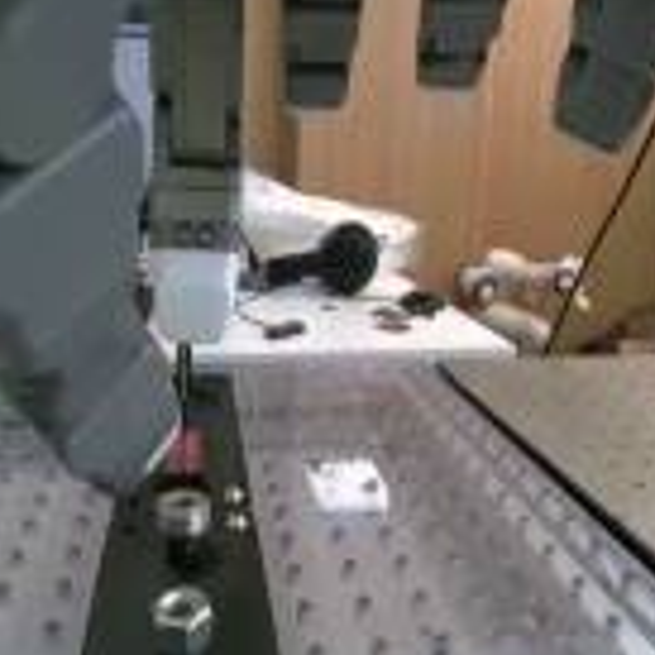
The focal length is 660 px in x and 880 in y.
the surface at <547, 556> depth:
0.310 metres.
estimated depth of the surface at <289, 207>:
1.241 metres.
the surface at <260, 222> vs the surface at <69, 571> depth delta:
0.949 metres.
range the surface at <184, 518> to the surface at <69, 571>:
0.056 metres.
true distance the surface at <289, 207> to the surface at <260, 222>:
0.058 metres.
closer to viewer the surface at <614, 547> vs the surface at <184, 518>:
The surface at <184, 518>.
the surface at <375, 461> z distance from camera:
0.398 metres.
